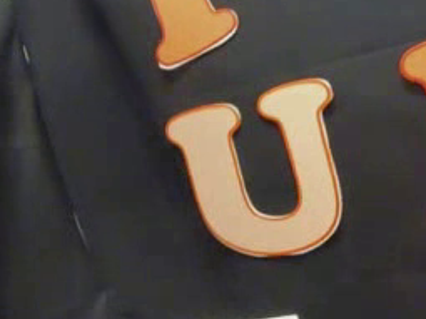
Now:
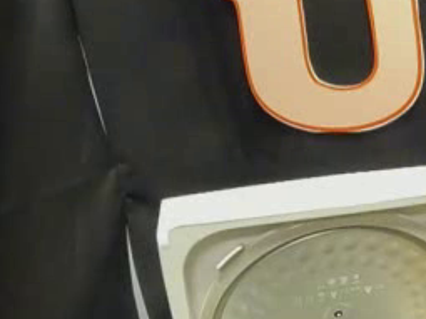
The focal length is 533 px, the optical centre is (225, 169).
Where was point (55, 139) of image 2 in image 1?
[52, 270]
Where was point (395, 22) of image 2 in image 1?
[310, 157]
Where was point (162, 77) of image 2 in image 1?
[138, 210]
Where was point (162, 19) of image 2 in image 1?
[129, 160]
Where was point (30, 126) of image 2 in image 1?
[28, 262]
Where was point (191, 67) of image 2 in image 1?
[159, 201]
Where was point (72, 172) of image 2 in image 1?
[71, 296]
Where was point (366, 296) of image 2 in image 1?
out of view
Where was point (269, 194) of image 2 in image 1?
out of view
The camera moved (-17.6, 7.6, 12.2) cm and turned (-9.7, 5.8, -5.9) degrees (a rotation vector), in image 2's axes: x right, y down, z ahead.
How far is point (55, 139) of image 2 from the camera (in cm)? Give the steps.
Match in image 1: (52, 270)
Lens distortion: too large to triangulate
Depth by eye: about 89.3 cm
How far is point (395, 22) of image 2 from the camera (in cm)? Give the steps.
Match in image 1: (310, 157)
Lens distortion: too large to triangulate
Depth by eye: about 69.7 cm
